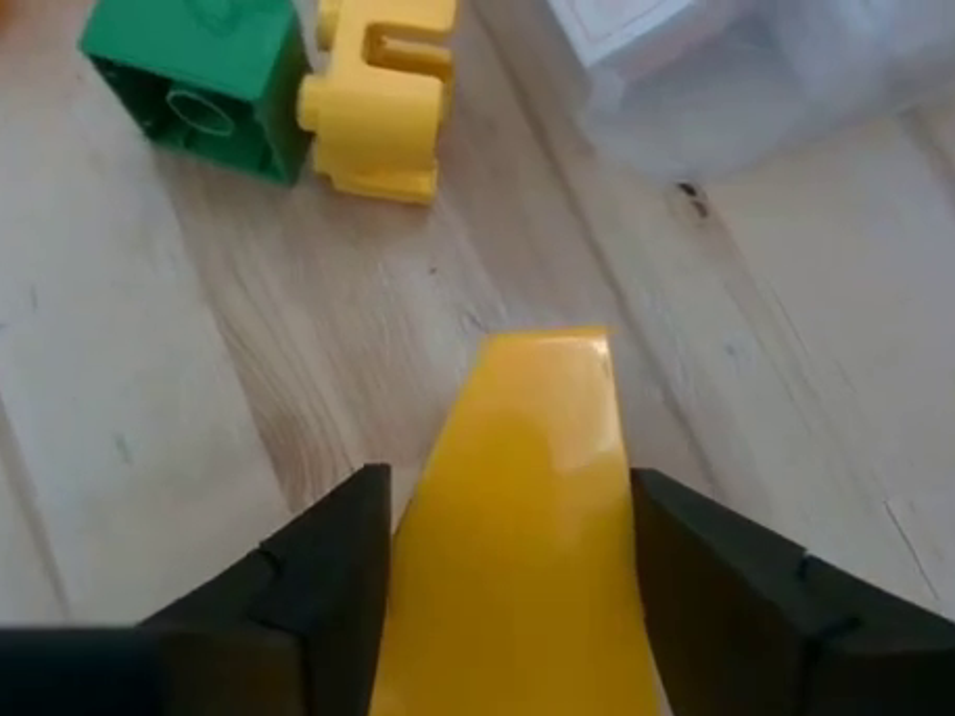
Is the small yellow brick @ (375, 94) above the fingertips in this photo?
Yes.
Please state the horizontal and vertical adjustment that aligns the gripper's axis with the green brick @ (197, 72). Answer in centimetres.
5 cm left, then 6 cm up.
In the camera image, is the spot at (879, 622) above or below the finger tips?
Below.
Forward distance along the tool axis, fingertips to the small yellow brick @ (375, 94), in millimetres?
25 mm.
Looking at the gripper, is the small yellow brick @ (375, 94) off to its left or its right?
Left.
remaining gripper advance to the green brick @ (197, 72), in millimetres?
26 mm.
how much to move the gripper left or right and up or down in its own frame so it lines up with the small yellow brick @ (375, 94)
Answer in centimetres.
2 cm left, then 6 cm up.
